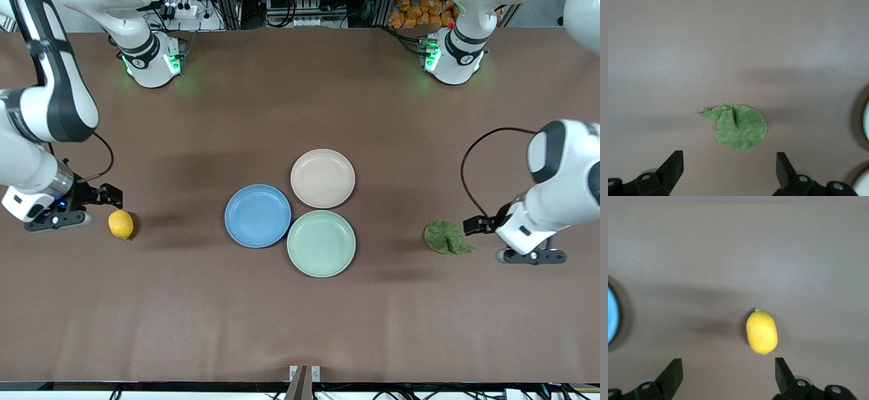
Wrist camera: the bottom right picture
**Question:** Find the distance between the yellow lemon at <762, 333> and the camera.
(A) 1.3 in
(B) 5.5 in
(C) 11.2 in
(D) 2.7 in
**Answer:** C

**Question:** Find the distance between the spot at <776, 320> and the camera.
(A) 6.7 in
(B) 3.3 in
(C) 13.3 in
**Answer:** C

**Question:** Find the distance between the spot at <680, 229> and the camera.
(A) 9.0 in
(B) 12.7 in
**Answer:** B

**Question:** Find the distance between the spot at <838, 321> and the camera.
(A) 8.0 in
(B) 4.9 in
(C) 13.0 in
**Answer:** C

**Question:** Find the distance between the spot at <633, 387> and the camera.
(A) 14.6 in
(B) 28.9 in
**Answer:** A

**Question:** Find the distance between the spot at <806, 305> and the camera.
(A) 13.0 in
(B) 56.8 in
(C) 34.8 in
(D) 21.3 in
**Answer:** A

